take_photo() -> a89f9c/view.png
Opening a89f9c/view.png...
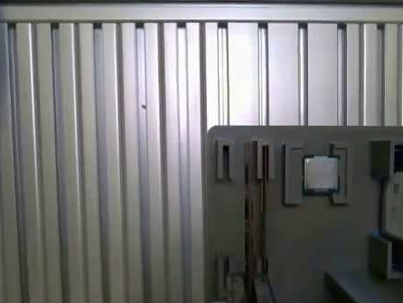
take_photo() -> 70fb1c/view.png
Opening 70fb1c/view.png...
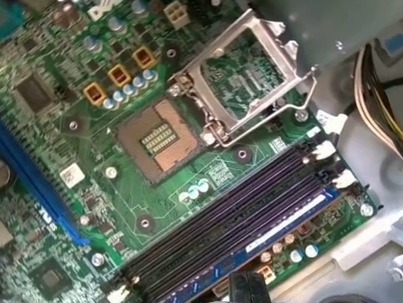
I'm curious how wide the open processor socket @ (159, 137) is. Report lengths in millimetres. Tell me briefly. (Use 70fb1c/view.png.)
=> Close to 38 mm.
